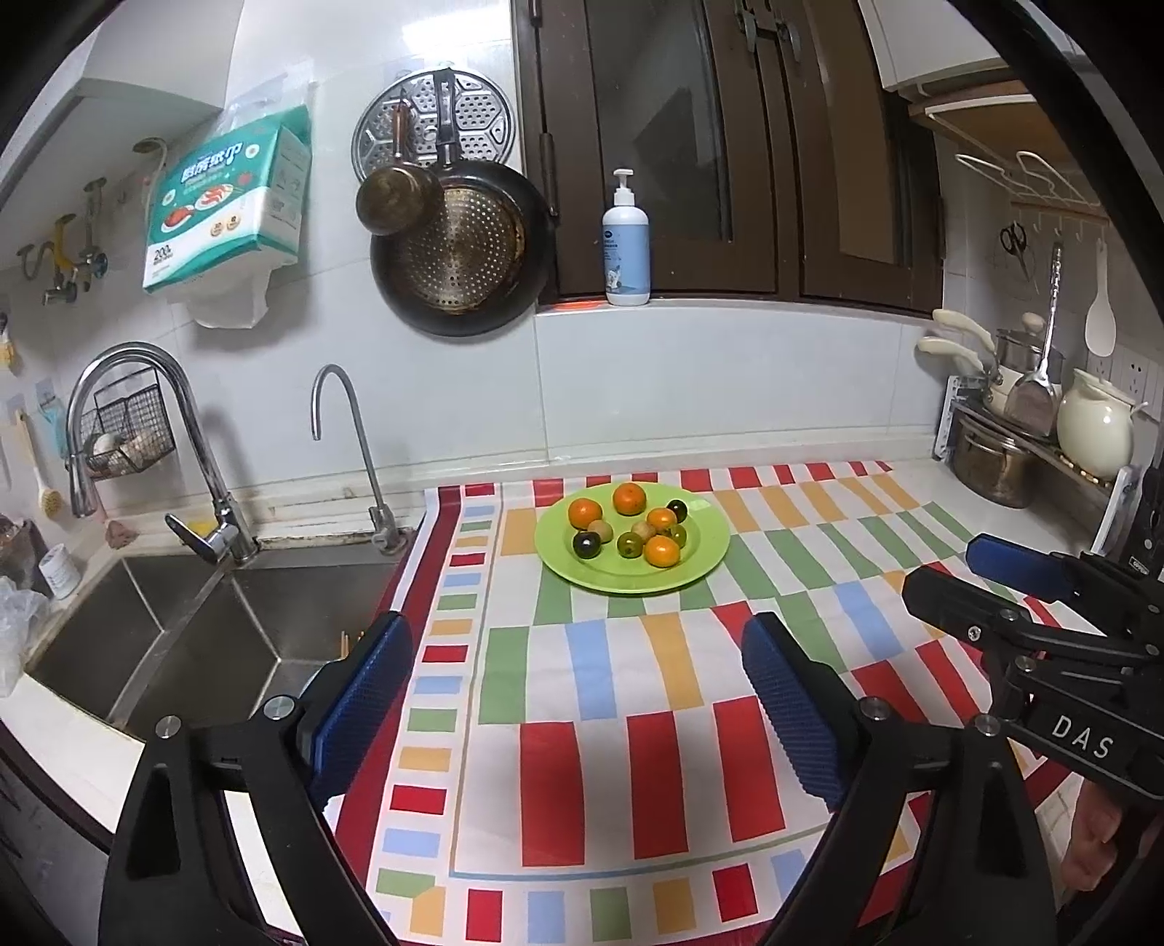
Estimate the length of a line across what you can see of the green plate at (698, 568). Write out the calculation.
Actual size ~ 21.4 cm
Edge pixels: (535, 538), (728, 538)
Size in the image = 728 - 535 = 193 px
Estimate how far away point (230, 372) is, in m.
0.510
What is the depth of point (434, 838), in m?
0.218
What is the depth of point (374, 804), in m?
0.237
